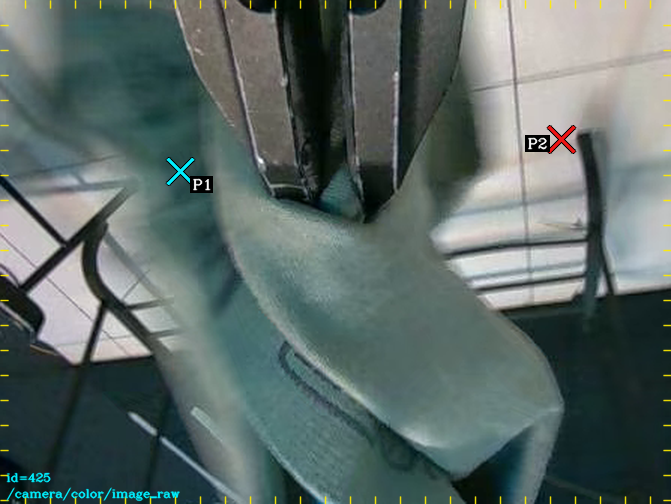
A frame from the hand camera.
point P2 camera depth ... 40.7 in
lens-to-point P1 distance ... 4.6 in
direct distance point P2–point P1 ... 40.3 in
